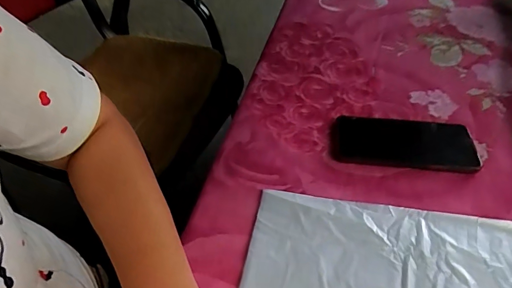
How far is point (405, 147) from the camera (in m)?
0.433
